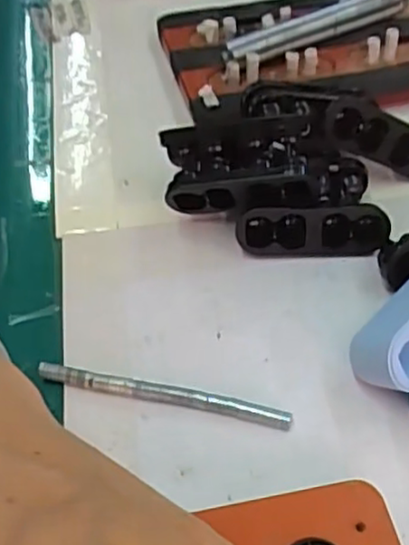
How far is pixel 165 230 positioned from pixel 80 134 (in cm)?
7.7

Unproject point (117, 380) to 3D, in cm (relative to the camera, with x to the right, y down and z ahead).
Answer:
(-3.1, 4.0, 24.5)

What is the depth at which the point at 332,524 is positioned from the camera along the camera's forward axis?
7.61 inches

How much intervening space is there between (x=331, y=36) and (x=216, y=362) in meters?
0.205

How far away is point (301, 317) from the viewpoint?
0.265m

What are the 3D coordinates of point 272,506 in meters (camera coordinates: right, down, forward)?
(0.021, 0.073, 0.198)

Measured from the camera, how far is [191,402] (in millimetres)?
239

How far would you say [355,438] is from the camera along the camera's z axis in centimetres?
22.5

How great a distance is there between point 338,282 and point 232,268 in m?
0.045

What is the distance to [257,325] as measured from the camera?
0.263m

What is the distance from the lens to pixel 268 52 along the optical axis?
0.358 m

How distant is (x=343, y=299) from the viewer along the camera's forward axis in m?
0.269

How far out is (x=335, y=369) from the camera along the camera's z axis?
0.801ft

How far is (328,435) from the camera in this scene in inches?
8.91

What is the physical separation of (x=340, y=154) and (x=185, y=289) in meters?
0.090

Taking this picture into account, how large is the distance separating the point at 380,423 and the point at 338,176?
114 millimetres

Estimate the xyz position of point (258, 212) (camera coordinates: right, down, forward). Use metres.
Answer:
(0.023, -0.023, 0.275)
